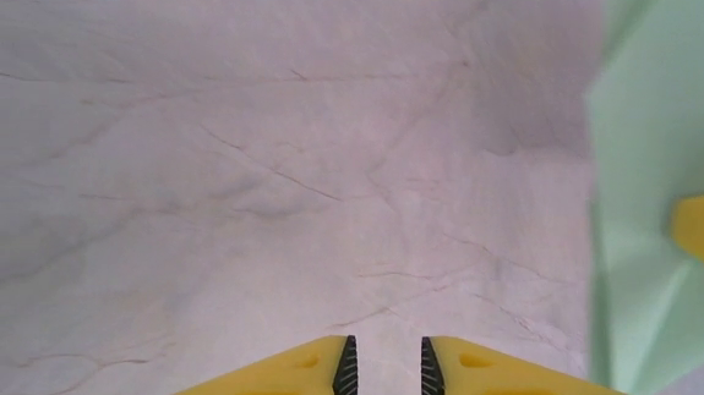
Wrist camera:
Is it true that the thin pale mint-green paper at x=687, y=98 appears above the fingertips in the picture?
Yes.
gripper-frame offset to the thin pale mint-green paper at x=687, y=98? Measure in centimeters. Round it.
Should be 11 centimetres to the right, 2 centimetres up and 10 centimetres forward.
